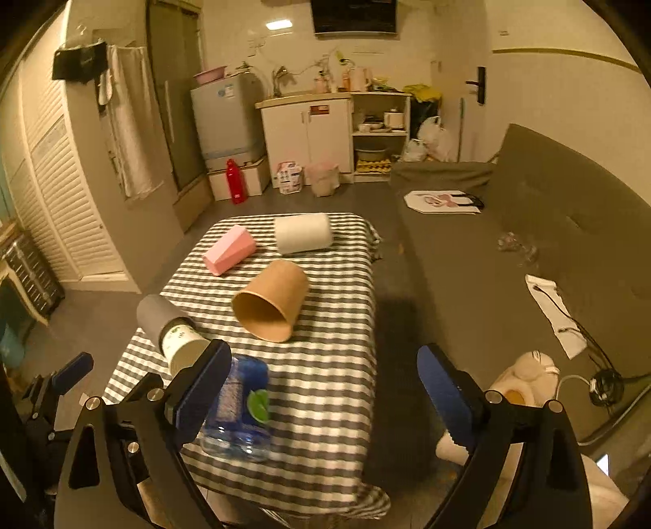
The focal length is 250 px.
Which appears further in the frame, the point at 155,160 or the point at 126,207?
the point at 155,160

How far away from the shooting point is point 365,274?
426 millimetres

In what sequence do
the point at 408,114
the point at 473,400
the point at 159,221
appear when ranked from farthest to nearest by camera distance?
the point at 408,114 > the point at 159,221 > the point at 473,400

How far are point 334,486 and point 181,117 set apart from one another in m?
2.229

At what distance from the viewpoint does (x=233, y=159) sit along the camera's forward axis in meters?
1.852

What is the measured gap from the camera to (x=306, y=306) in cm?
37.8

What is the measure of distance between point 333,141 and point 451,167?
1.093m

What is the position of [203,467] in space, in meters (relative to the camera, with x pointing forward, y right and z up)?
(0.192, -0.137, -0.218)

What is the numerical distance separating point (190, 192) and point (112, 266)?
2.935ft

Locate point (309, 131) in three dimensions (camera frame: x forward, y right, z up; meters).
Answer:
(1.789, -0.131, 1.139)

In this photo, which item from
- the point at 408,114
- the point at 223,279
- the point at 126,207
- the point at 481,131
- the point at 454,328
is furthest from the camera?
the point at 408,114

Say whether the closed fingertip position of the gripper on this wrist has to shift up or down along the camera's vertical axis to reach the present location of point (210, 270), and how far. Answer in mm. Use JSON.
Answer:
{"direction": "up", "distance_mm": 41}

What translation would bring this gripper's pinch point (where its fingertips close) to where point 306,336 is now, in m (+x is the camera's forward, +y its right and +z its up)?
(0.205, -0.028, -0.050)

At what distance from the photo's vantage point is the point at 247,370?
0.237 m

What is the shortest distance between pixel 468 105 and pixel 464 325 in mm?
1571

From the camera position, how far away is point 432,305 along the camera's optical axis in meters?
0.654

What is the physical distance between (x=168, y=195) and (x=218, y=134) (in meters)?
0.687

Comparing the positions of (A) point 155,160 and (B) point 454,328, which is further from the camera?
(A) point 155,160

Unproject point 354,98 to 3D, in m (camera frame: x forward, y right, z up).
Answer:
(1.752, 0.248, 1.486)

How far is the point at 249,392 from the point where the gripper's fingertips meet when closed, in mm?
145

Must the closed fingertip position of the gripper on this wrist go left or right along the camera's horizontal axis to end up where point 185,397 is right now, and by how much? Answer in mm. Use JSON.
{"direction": "left", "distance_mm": 49}

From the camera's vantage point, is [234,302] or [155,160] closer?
[234,302]

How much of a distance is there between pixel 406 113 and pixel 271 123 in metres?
1.121

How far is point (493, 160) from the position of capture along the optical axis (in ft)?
3.415

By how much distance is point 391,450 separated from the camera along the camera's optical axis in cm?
57.9

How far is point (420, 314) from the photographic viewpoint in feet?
3.161

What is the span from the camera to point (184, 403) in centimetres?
6.6
